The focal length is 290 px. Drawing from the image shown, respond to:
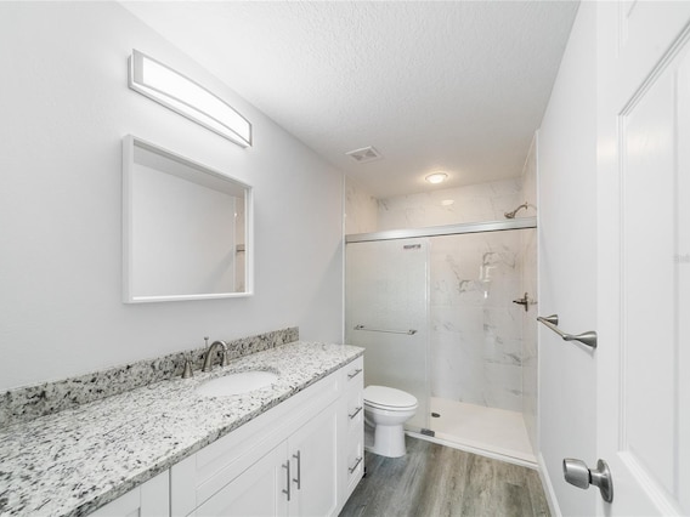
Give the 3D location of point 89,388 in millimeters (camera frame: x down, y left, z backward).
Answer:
(451, 888, -953)

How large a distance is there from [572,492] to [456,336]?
1850 mm

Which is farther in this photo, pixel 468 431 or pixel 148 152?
pixel 468 431

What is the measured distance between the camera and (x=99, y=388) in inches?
38.6

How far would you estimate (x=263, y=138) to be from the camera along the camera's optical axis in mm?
1807

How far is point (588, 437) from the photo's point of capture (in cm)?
109

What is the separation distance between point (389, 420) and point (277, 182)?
1868mm

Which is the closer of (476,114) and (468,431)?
(476,114)

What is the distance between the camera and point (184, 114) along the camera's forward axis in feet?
4.23

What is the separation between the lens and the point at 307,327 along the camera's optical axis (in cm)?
218

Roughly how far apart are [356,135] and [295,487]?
2046mm

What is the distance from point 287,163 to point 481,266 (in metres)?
2.20

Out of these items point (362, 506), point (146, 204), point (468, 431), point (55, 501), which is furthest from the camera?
point (468, 431)

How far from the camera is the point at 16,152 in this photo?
823 mm

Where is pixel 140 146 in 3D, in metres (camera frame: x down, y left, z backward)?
(-0.46, 0.84, -1.13)

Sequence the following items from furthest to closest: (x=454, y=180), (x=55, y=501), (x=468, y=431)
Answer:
(x=454, y=180), (x=468, y=431), (x=55, y=501)

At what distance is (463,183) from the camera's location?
3129mm

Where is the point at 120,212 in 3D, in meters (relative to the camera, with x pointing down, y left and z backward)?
(-0.18, 0.87, -1.07)

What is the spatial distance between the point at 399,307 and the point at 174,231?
6.28 feet

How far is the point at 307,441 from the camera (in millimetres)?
1287

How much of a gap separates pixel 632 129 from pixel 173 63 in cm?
162

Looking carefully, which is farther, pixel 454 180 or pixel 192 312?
pixel 454 180

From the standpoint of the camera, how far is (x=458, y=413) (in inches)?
113
